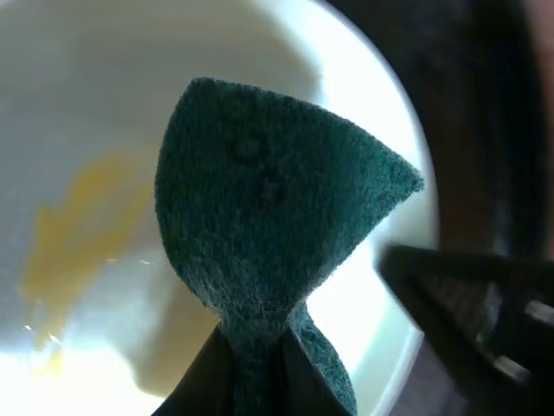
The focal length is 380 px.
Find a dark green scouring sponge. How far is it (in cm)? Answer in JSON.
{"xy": [274, 220], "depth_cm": 8.0}
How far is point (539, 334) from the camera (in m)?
0.117
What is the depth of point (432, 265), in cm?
15.0
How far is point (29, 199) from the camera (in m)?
0.108
